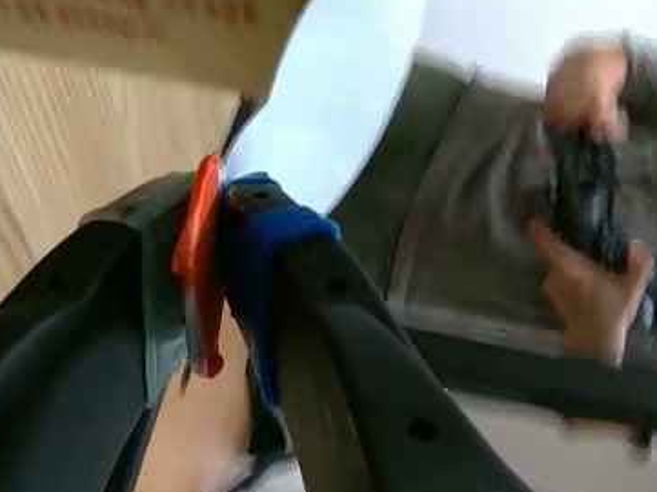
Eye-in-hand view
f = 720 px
camera distance difference point (115, 86) vs point (126, 399): 193 millimeters
point (30, 305) distance from lens: 82 millimeters
d(point (80, 270), point (15, 46)): 107 millimeters
depth at point (466, 155): 967 millimeters
farther item, point (15, 46) vs point (80, 270): Point (15, 46)
